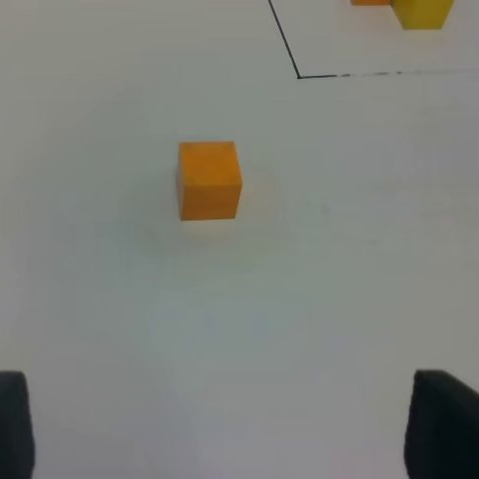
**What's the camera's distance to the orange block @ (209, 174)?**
39.4 cm

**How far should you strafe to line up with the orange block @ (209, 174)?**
0.2 cm left

